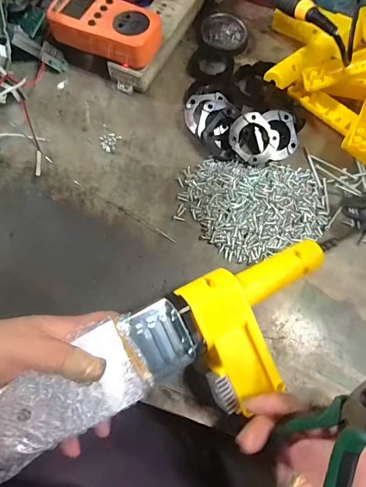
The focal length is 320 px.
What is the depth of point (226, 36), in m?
0.443
